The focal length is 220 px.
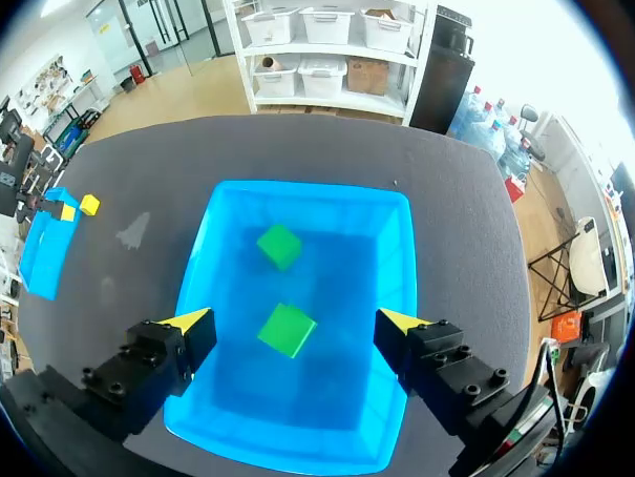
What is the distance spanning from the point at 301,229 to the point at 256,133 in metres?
0.193

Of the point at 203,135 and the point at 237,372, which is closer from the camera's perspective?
the point at 237,372

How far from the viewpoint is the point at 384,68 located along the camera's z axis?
1.068 meters

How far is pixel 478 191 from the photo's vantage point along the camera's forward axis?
26.4cm

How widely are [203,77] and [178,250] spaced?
283.6 centimetres

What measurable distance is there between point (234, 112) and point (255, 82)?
1.266ft

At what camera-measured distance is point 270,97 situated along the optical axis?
1.286m

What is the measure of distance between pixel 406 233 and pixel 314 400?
16.6cm

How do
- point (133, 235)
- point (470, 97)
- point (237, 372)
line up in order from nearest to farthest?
point (237, 372)
point (133, 235)
point (470, 97)

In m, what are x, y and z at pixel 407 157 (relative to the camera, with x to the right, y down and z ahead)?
(0.132, -0.117, 0.288)

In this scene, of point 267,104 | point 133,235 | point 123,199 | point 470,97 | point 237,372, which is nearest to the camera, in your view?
point 237,372

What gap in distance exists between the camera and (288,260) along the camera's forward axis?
0.680 ft

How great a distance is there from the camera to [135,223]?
251 millimetres

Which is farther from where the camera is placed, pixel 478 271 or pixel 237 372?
pixel 478 271

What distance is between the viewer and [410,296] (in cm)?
14.0

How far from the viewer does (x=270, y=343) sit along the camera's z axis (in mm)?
133

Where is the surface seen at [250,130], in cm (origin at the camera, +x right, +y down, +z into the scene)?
(-10.7, -17.4, 31.7)

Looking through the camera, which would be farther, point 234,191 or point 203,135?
point 203,135

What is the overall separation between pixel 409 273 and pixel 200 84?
2768 millimetres

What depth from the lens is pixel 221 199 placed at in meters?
0.184

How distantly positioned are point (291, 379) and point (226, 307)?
95mm

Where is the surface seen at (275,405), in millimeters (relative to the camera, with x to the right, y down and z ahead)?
(-36, 156, 162)

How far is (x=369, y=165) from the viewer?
0.280 m
